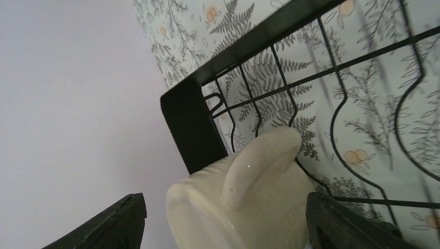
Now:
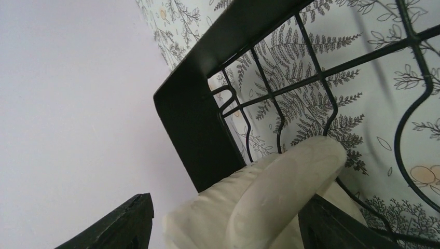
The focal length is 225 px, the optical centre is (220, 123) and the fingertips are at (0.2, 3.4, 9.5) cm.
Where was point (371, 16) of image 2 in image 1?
[318, 51]
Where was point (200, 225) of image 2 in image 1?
[203, 185]
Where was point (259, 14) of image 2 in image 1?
[249, 46]
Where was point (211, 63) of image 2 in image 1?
[207, 75]
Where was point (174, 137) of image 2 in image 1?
[174, 133]
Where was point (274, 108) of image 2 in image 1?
[253, 111]
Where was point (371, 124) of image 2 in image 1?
[320, 123]
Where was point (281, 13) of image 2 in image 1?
[262, 44]
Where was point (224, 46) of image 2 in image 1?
[219, 63]
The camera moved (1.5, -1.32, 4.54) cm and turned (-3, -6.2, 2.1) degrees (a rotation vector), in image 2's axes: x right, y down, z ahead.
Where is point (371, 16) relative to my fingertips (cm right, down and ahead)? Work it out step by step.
Match in image 1: (318, 51)
Lens distortion: small
Corrected for the turn = (318, 51) rotated by (3, 6.2, -2.1) degrees = (348, 29)
Disparity in x = 348 - 371 = -23 px
Pixels from centre = 348 - 220 = 128 px
Depth = (focal length * move right - pixels from centre * move ahead) / disparity = (225 * 1.5 - 128 * 4.54) / (-23) = (337.5 - 581.12) / (-23) = -243.62 / (-23) = 10.6 cm
Right of the camera = (x - centre x) * depth / focal length = (371 - 220) * 10.6 / 225 = 7.1 cm
Down from the camera = (y - centre y) * depth / focal length = (16 - 123) * 10.6 / 225 = -5.0 cm
Offset = (right, down, depth) - fingertips = (7.1, -5.0, 10.6) - (0.2, 3.4, 9.5) = (6.9, -8.4, 1.1) cm
Between the fingers? no
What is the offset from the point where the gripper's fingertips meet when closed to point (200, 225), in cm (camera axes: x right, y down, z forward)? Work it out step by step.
Match in image 1: (203, 185)
Lens distortion: small
Corrected for the turn = (203, 185) rotated by (3, 6.2, -2.1) degrees = (229, 173)
Disparity in y = 173 - 225 = -52 px
Pixels from centre = 173 - 123 = 50 px
Depth = (focal length * move down - pixels from centre * move ahead) / disparity = (225 * (-1.32) - 50 * 4.54) / (-52) = (-297 - 227) / (-52) = -524 / (-52) = 10.1 cm
Right of the camera = (x - centre x) * depth / focal length = (200 - 220) * 10.1 / 225 = -0.9 cm
Down from the camera = (y - centre y) * depth / focal length = (225 - 123) * 10.1 / 225 = 4.6 cm
Offset = (right, down, depth) - fingertips = (-0.9, 4.6, 10.1) - (0.2, 3.4, 9.5) = (-1.1, 1.2, 0.6) cm
Between the fingers? maybe
